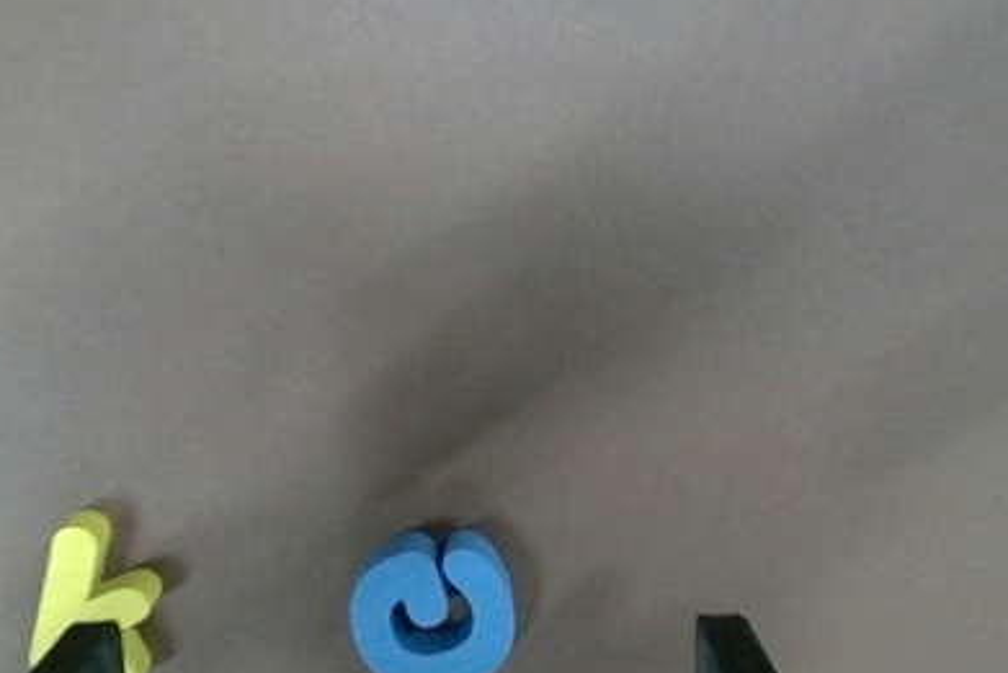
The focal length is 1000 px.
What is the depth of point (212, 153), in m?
0.179
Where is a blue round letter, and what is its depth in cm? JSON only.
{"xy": [431, 612], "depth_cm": 19.0}
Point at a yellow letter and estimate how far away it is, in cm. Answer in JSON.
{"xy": [91, 591], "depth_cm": 19.0}
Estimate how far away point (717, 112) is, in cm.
17.7
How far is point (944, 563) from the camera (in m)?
0.194
